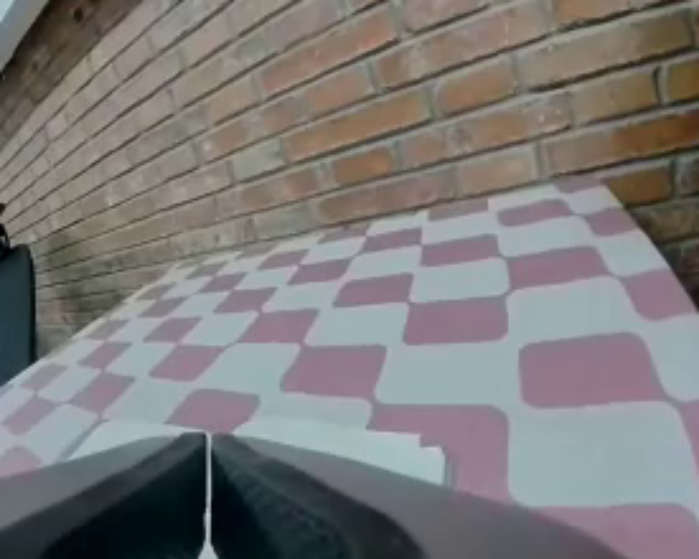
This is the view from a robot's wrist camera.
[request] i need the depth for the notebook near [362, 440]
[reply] approx. 9.5 in
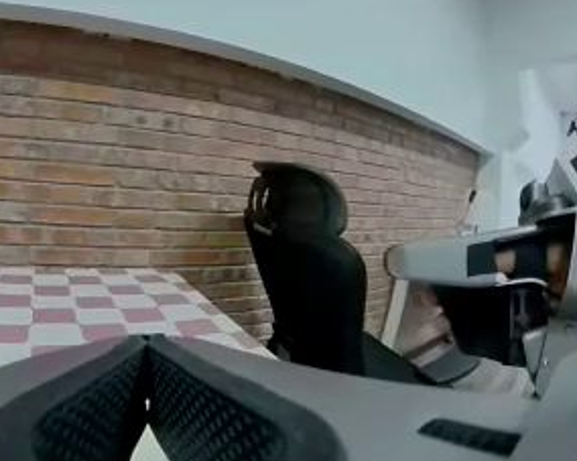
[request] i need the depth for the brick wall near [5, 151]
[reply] approx. 20.4 in
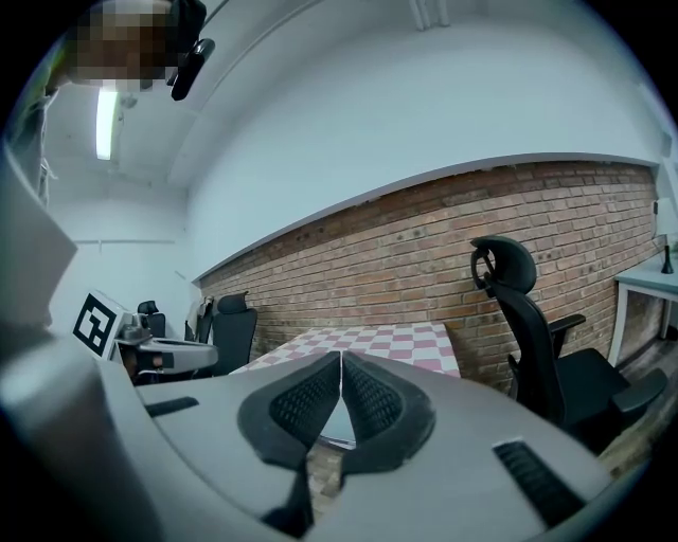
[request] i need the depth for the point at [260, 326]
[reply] approx. 53.4 in
